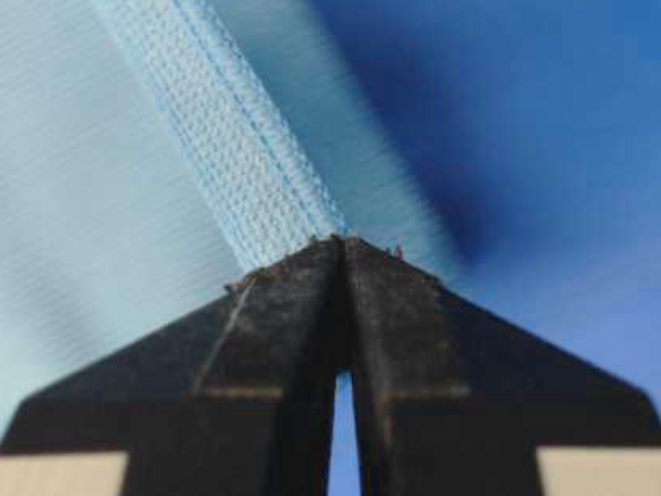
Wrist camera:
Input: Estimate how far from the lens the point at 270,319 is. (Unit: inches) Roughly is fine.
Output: 4 inches
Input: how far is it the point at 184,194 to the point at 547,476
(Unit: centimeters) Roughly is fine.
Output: 13 centimeters
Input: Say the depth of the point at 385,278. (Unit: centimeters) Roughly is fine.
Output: 12 centimeters
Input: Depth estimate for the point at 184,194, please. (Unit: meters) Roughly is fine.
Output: 0.20 meters
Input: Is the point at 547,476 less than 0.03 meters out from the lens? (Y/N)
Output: N
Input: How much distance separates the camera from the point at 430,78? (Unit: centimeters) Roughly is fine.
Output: 21 centimeters
